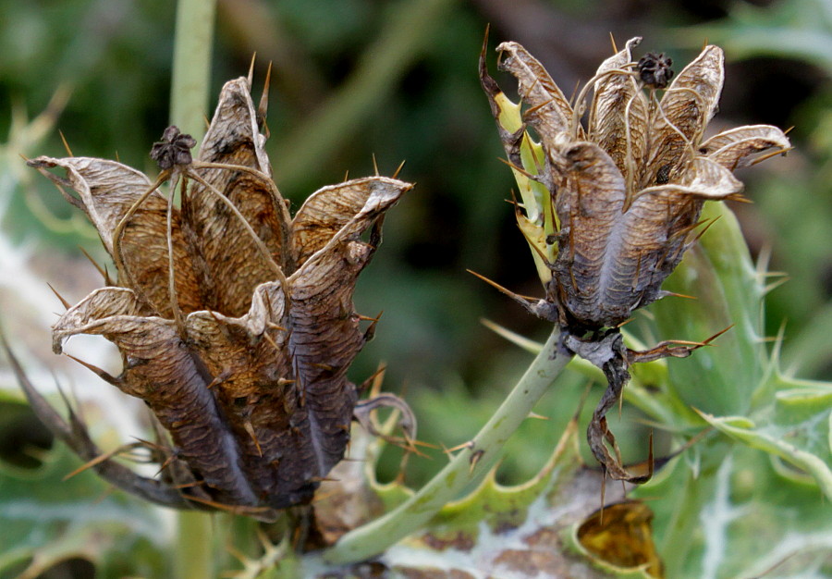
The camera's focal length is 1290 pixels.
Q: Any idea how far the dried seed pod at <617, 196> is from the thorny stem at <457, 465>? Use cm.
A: approximately 3 cm
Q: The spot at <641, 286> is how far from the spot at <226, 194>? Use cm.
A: approximately 4 cm
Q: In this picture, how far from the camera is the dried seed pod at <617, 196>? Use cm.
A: approximately 10 cm
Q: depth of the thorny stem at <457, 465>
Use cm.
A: approximately 11 cm
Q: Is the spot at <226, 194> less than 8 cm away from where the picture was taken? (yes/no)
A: no
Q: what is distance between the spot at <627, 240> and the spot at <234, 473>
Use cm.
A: approximately 4 cm
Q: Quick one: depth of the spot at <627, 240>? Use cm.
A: approximately 10 cm
